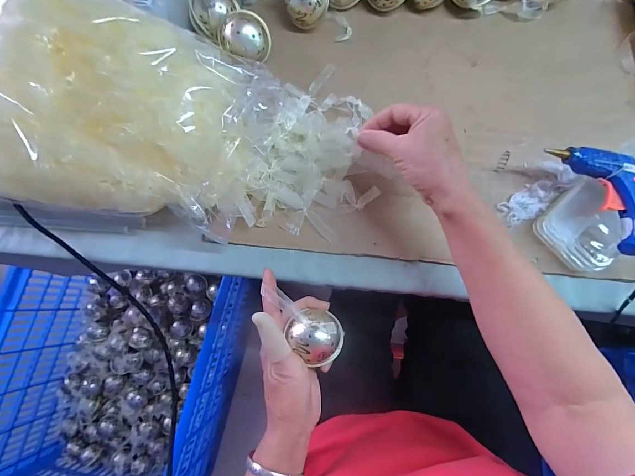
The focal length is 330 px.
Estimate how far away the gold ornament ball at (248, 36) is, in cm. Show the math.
Endpoints: (246, 9), (246, 59)
Real size ≈ 6.2 cm
Size in the image = 59 - 9 = 50 px
Depth = focal length * real size / size in the image = 330 * 6.2 / 50 = 40.9 cm
